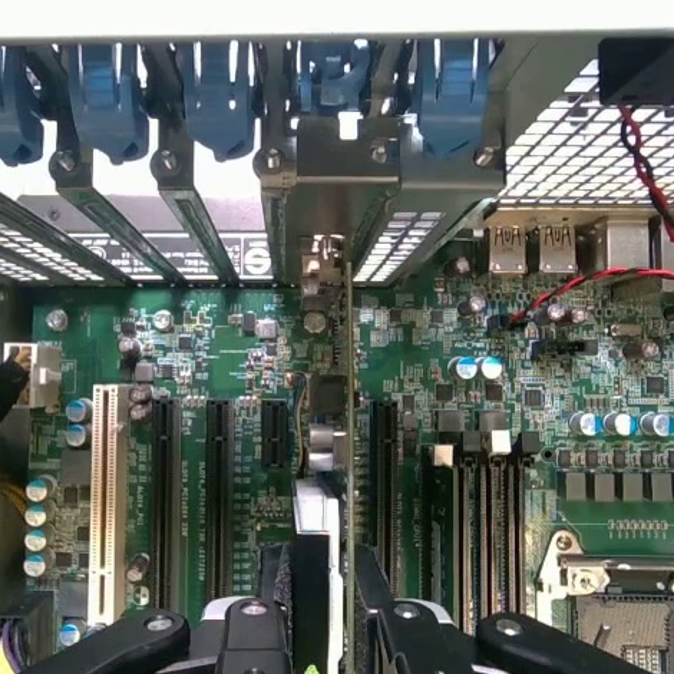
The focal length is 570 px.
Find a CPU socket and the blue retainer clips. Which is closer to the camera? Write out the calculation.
CPU socket: at (648, 615), depth ~ 20.5 cm
Blue retainer clips: at (102, 93), depth ~ 9.5 cm
Depths: 9.5 < 20.5
Closer to the camera: blue retainer clips
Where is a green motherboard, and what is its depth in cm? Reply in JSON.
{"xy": [504, 432], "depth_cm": 19.5}
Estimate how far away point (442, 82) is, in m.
0.09
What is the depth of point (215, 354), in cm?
21.8
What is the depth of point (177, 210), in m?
0.12
